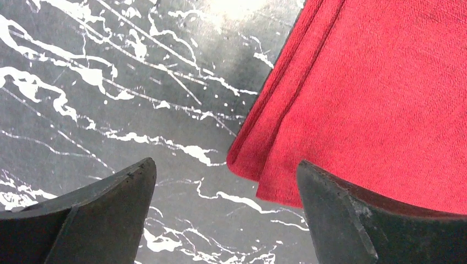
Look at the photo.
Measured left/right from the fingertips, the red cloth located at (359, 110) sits 10.5 centimeters right.
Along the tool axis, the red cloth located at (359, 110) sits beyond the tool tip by 5.2 centimeters.
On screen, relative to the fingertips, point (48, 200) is lower.
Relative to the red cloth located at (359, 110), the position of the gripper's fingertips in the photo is lower.
